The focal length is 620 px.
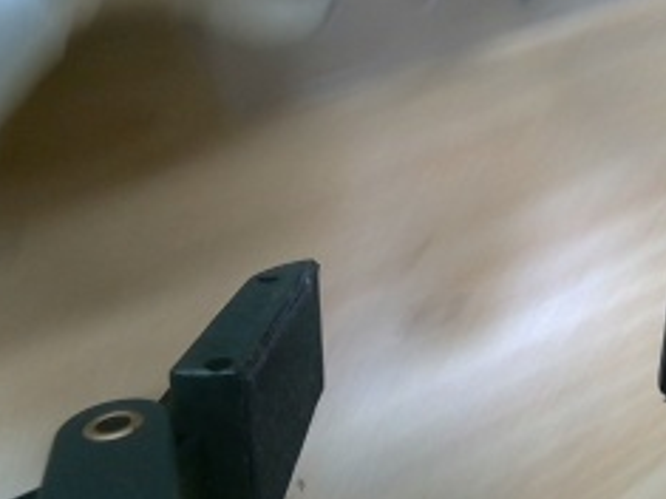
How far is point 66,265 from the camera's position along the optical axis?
0.198 metres

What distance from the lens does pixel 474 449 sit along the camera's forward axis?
0.655 ft

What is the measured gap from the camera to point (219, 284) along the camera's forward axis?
0.692 feet

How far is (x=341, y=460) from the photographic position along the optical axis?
17.8 centimetres

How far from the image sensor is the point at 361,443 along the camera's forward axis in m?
0.185

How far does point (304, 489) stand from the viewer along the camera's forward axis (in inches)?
6.62

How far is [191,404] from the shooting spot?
0.073 metres

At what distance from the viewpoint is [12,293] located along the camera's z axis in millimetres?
184
